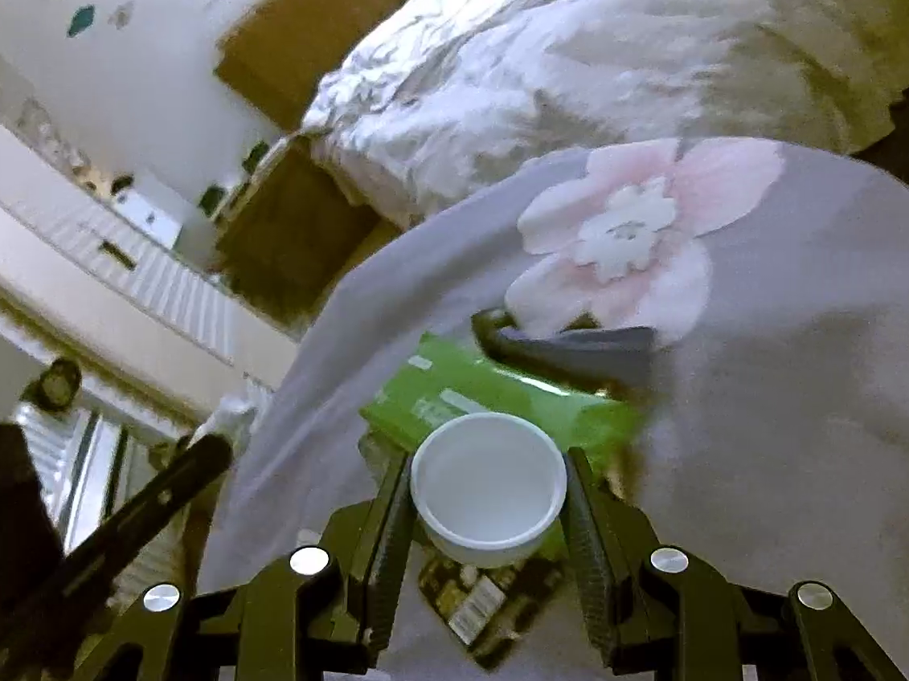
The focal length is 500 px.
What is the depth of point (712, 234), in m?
0.206
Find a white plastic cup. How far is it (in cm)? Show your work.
Pixel: (488, 475)
Endpoints: (419, 515), (563, 460)
Size in pixels = √((563 - 419)² + (515 - 460)²) = 154 px
True size ≈ 3.7 cm
Distance = focal length · true size / size in pixels = 500 · 3.7 / 154 = 12.0 cm
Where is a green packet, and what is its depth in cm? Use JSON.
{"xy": [444, 381], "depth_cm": 25.2}
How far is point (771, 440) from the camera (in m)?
0.148
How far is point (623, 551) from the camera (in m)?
0.083
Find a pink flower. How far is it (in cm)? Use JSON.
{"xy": [613, 235], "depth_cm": 25.4}
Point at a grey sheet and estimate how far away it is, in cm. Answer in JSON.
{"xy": [868, 417], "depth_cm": 12.4}
